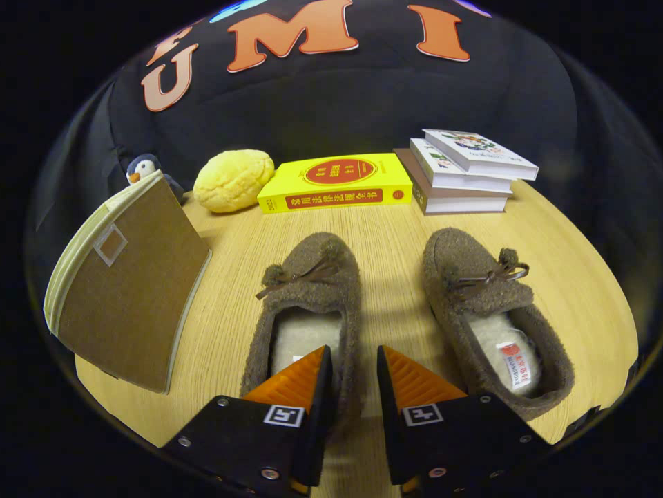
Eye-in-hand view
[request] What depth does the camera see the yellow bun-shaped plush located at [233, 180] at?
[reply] 0.364 meters
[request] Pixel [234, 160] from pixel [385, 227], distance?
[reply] 0.305 meters
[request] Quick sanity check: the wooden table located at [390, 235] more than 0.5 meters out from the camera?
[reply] nope
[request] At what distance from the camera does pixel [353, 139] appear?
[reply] 0.557 meters
